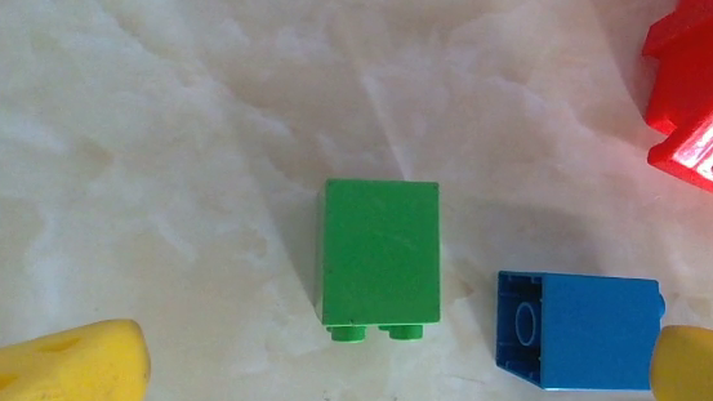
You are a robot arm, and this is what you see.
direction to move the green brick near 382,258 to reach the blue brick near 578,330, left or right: right
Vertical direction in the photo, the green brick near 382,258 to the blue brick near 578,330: down.
